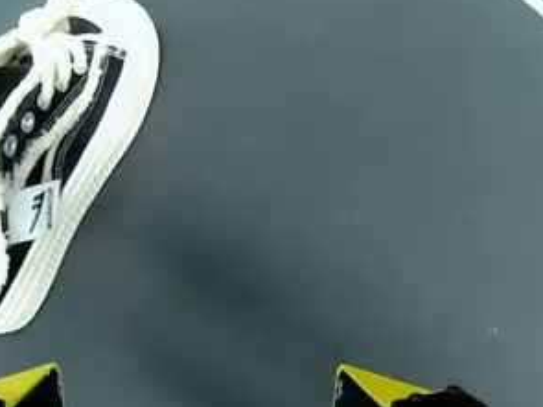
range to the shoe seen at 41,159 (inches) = 7
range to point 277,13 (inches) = 11
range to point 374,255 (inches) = 9
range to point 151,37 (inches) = 9
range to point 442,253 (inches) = 9
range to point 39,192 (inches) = 7
